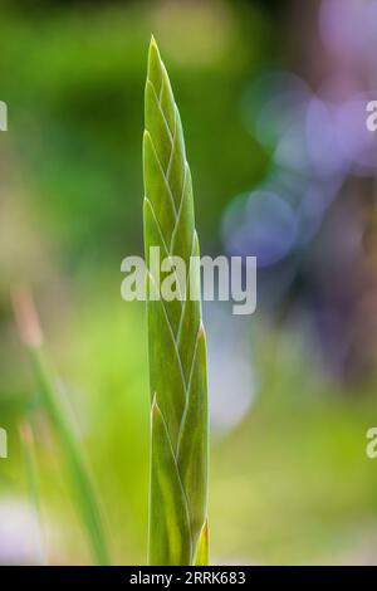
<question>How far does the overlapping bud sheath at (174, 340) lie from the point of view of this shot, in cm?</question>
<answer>Estimated at 33.9 centimetres.</answer>
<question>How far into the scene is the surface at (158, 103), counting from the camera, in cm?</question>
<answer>It's 33.4 centimetres away.</answer>
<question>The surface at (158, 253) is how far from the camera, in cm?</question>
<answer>Close to 34.3 centimetres.</answer>
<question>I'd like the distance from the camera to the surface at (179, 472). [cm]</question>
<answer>The camera is 35.5 centimetres from the surface at (179, 472).</answer>
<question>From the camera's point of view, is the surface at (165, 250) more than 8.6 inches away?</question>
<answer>Yes</answer>
